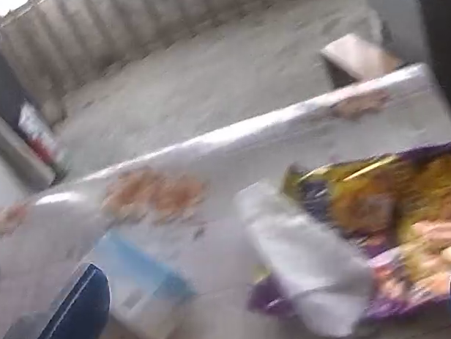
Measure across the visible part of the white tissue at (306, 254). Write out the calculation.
Actual span ≈ 7.1 cm
Edge pixels: (274, 277), (338, 234)
Span in the image = sqrt((338 - 274)^2 + (277 - 234)^2) = 77 px
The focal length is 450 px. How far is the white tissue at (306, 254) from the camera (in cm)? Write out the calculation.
Depth = focal length * actual span / span in the image = 450 * 7.1 / 77 = 41.5 cm
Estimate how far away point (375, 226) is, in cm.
41.0
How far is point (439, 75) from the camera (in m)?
1.13
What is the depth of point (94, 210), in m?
0.62
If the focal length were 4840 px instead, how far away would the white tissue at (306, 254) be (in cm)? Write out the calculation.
Depth = focal length * actual span / span in the image = 4840 * 7.1 / 77 = 446.3 cm
